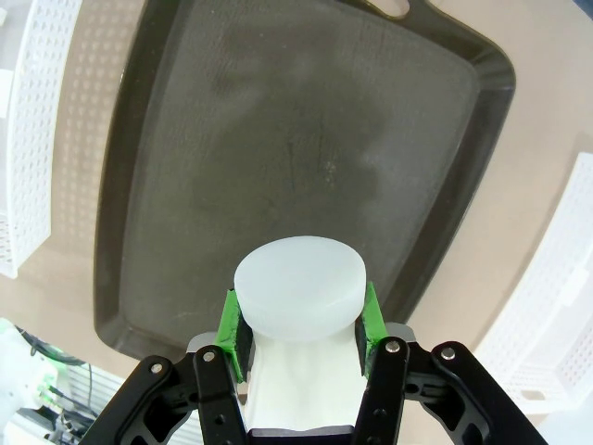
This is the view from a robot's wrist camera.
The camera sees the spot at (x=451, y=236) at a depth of 10 inches.
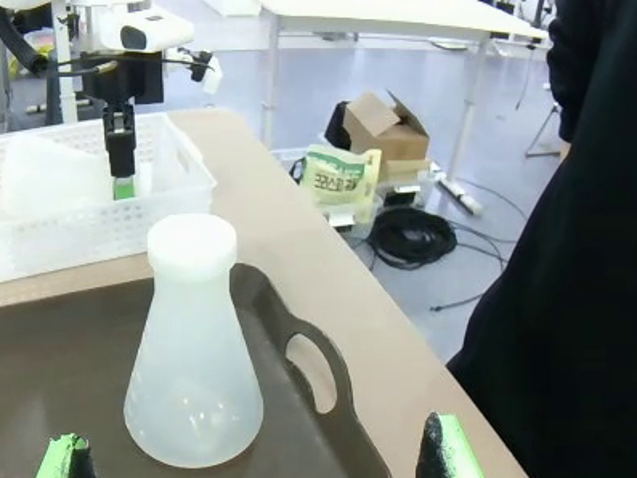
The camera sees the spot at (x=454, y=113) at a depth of 146 inches.
